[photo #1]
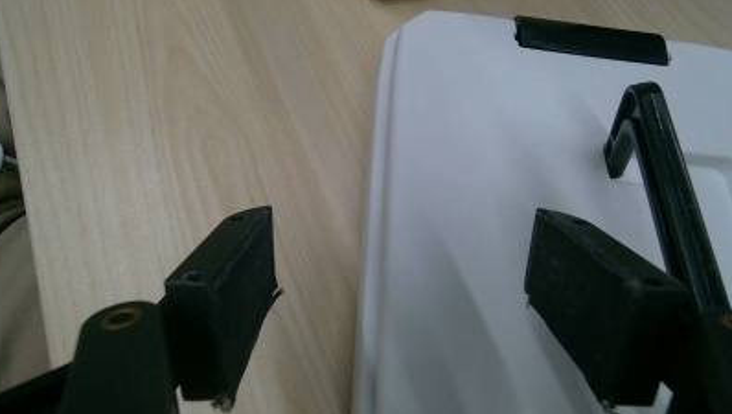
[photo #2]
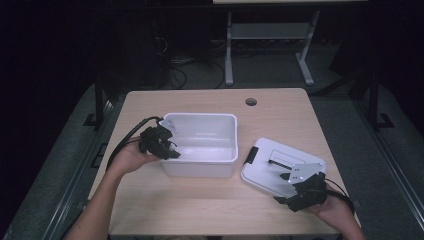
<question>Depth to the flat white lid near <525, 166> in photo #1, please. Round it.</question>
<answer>Around 15cm</answer>
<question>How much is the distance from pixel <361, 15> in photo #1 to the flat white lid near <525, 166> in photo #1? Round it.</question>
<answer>Around 12cm</answer>
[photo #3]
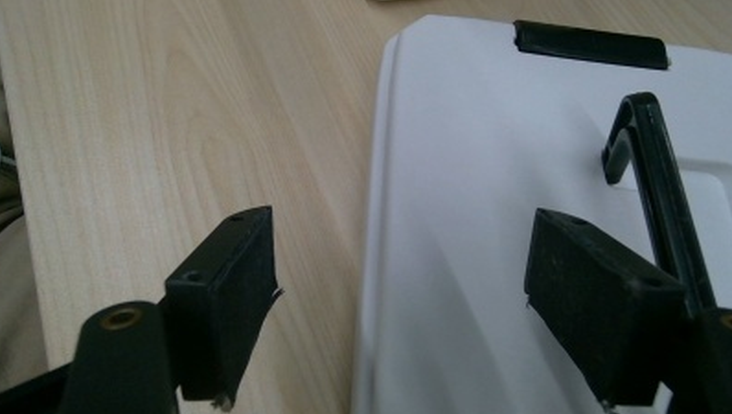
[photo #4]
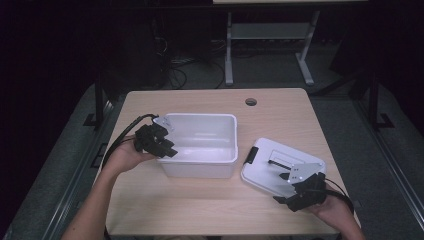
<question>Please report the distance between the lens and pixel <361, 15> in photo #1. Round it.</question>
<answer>Around 20cm</answer>
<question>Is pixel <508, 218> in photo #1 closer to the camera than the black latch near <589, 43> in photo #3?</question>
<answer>Yes</answer>
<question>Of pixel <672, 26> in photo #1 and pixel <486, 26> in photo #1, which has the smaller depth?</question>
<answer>Pixel <486, 26> in photo #1</answer>
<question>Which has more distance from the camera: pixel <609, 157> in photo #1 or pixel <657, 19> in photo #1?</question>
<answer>Pixel <657, 19> in photo #1</answer>
